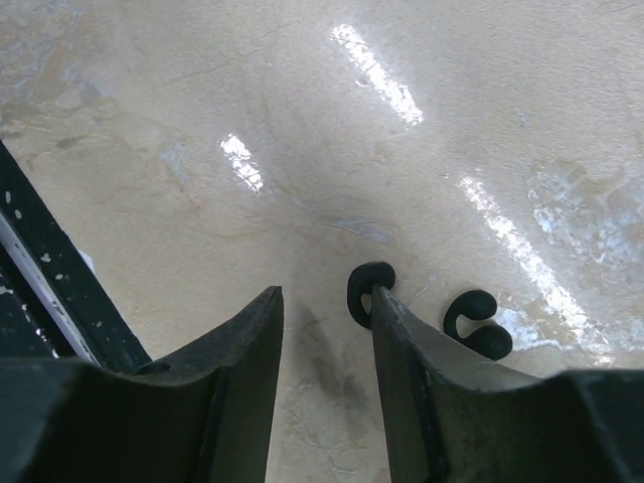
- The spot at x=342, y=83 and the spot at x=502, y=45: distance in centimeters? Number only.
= 6.2
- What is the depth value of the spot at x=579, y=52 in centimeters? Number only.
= 14.2
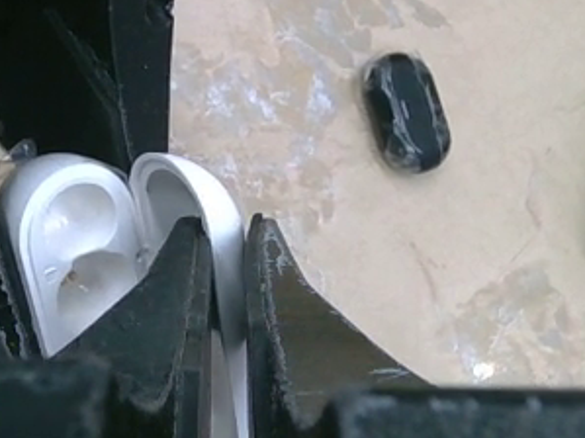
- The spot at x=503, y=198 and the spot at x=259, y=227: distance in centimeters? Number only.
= 34.2
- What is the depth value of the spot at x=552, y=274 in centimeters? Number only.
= 45.7
